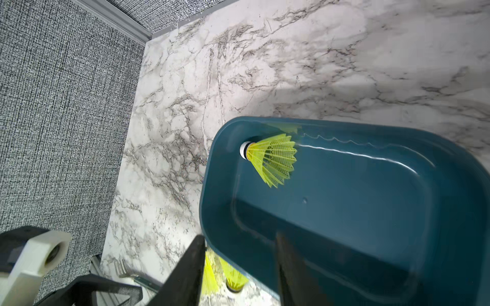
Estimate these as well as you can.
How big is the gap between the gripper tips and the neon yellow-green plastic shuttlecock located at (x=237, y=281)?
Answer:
Around 0.168 meters
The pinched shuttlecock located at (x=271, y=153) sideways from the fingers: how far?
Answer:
Right: 0.041 meters
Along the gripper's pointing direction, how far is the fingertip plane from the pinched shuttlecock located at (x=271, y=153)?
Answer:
Around 0.136 meters
